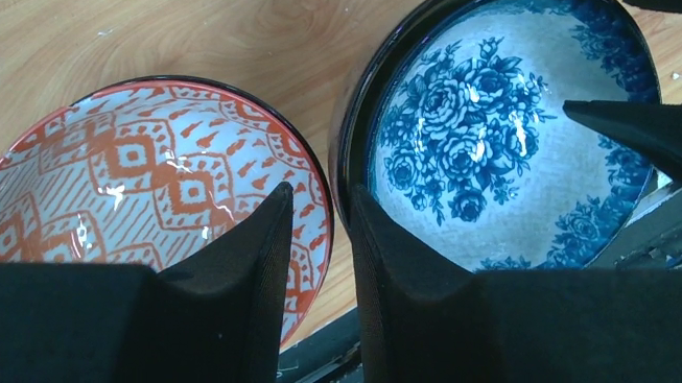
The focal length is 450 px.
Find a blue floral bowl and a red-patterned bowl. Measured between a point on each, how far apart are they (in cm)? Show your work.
Blue floral bowl: at (503, 182), depth ≈ 20.2 cm
Red-patterned bowl: at (153, 163), depth ≈ 18.8 cm
Offset in the image plane ≈ 15.3 cm
Depth offset = 20.2 − 18.8 = 1.4 cm
Straight-line distance = √(offset in the image plane² + depth offset²) = √(15.3² + 1.4²) = 15.4 cm
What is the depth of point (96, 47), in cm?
22.0
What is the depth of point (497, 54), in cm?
18.5
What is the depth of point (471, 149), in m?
0.202
